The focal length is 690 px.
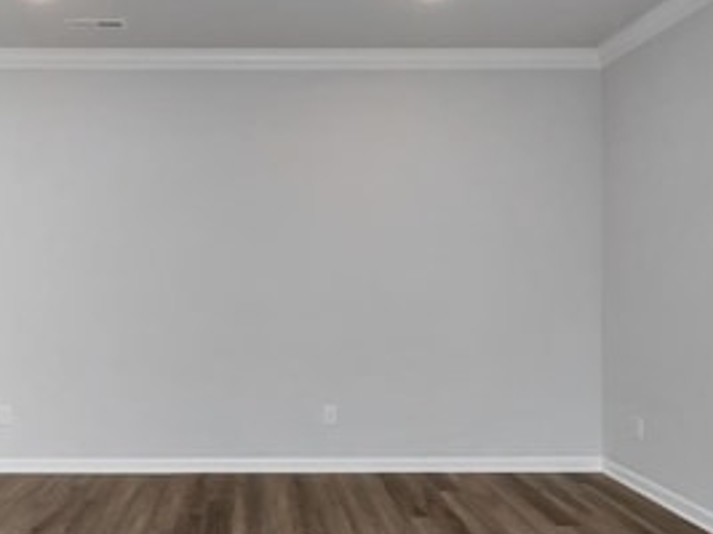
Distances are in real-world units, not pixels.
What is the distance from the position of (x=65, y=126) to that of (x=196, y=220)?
1.04 meters

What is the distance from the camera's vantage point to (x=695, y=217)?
3841 millimetres

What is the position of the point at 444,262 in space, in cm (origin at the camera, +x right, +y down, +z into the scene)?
(53, -2, 463)

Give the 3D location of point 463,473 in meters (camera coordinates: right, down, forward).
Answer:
(0.64, 1.32, 4.55)

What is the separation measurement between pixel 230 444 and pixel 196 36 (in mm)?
2557

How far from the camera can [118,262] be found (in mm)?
4299

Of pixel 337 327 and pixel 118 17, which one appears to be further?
pixel 337 327

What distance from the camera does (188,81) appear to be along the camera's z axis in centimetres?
441

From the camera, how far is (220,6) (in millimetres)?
3653

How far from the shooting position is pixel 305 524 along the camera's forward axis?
137 inches

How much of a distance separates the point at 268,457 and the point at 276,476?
14cm

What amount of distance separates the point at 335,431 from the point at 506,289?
1.44 meters

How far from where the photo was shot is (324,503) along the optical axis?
3834 millimetres

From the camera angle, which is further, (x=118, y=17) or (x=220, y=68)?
(x=220, y=68)

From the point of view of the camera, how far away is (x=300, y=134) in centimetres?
452

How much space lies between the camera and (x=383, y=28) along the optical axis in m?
4.10

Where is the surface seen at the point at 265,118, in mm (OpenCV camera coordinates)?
(-624, -966, 4488)

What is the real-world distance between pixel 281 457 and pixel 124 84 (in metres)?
2.63

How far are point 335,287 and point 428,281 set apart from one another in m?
0.61

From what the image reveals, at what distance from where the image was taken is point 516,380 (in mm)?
4679
